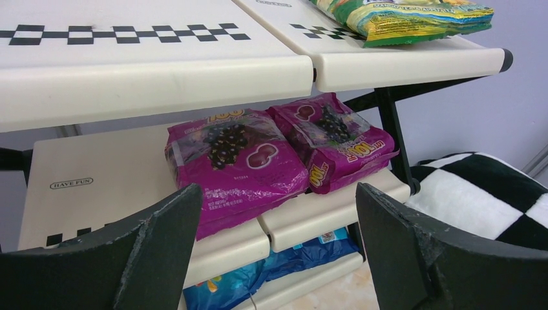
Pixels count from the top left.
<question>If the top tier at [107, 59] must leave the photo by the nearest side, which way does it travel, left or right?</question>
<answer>left</answer>
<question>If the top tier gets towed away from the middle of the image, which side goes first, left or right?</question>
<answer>left</answer>
